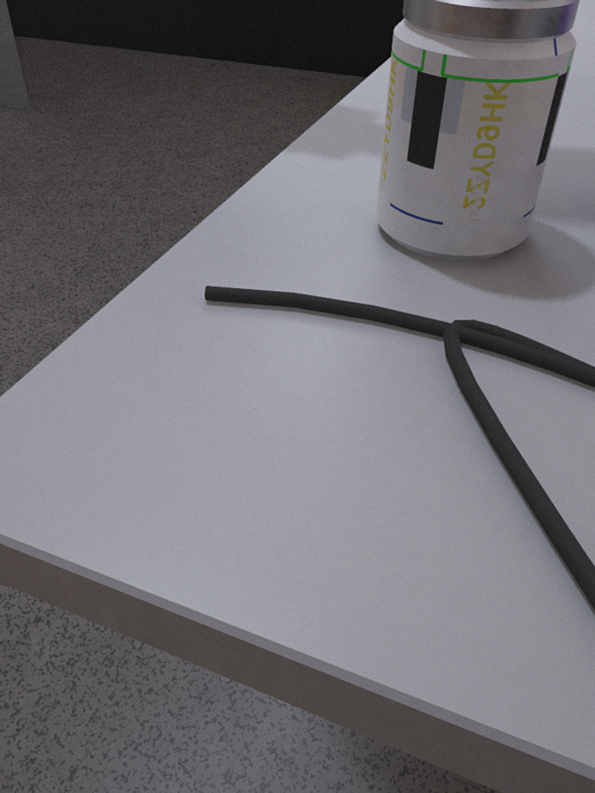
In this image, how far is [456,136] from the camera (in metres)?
0.306

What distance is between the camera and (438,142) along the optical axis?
12.26 inches

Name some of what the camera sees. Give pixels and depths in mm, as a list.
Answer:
- jar [471, 121]: 301 mm

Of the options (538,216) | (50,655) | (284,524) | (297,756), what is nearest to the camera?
(284,524)

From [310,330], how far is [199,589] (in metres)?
0.136

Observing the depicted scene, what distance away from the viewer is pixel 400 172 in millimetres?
333

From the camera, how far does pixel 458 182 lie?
0.319 m

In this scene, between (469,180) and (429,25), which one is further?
(469,180)

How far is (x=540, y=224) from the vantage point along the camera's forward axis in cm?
38.2

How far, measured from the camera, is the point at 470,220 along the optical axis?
1.082 ft

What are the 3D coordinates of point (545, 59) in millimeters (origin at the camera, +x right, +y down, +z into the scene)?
(103, -140, 287)

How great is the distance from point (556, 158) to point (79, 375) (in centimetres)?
34.7

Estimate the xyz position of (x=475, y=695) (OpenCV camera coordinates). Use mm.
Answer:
(46, 77, 179)

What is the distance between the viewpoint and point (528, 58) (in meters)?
0.285

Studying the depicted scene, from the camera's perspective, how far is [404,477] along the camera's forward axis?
23.7 centimetres

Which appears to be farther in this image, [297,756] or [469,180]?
[297,756]

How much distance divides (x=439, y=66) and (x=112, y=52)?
11.538 ft

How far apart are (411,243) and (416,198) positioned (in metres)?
0.024
